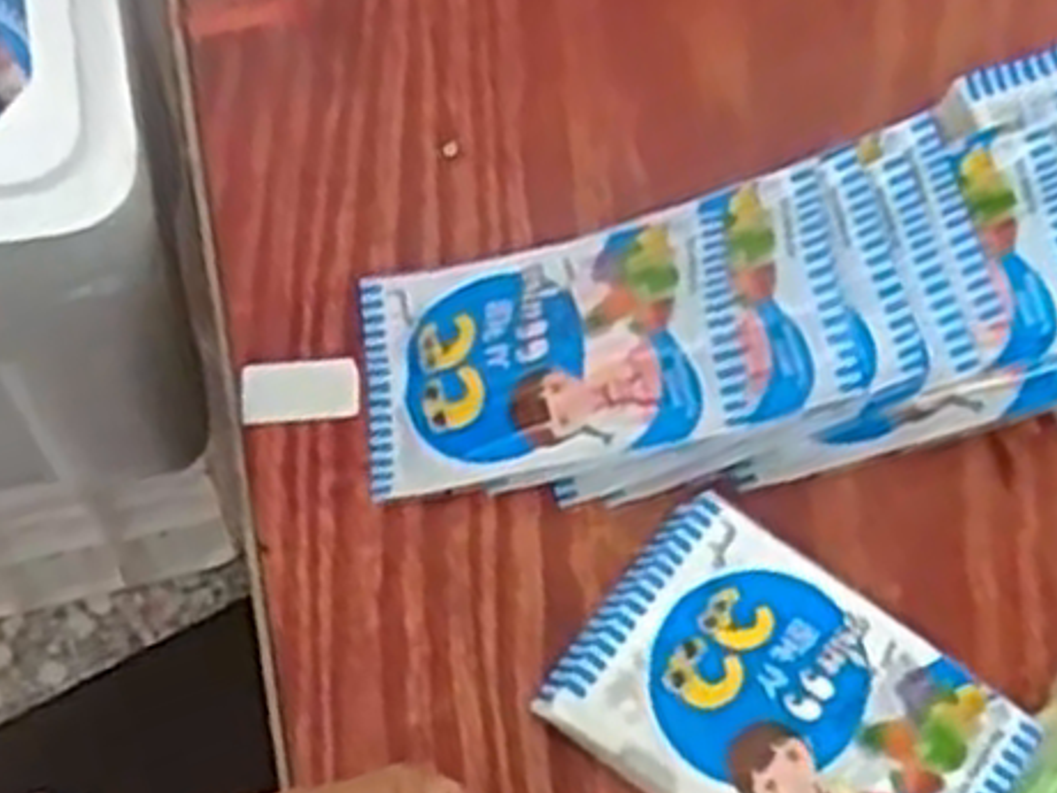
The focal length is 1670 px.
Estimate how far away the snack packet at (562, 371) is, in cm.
45.0
